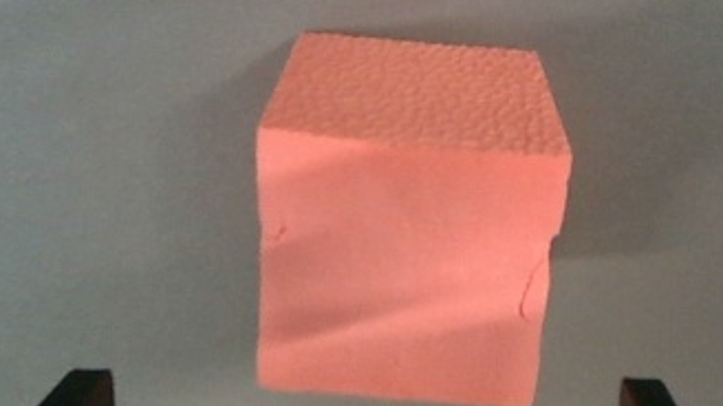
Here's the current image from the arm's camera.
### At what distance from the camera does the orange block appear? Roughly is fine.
16 centimeters

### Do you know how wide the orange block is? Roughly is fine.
6 centimeters

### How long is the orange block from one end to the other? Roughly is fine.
8 centimeters

